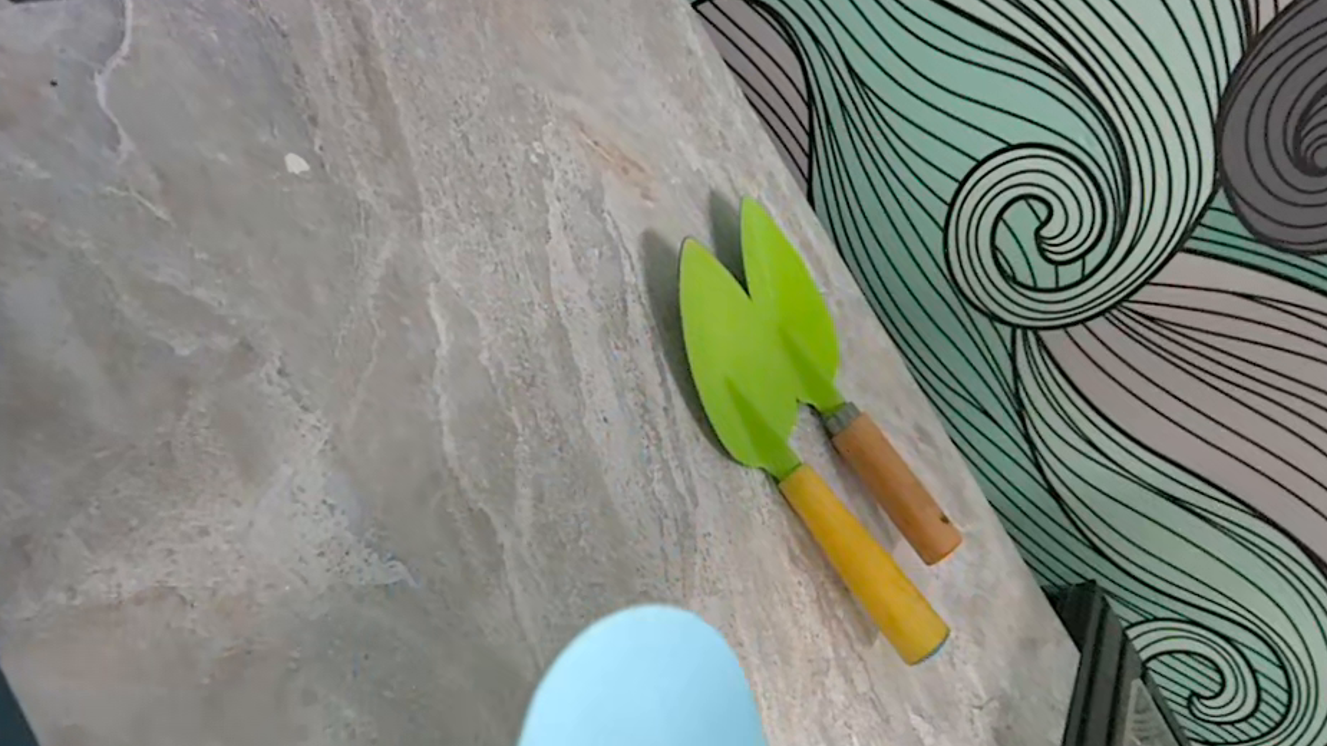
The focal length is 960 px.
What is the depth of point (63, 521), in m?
0.233
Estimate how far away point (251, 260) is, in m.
0.291
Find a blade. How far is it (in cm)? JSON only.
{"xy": [778, 276], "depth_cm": 48.6}
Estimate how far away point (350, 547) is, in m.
0.283
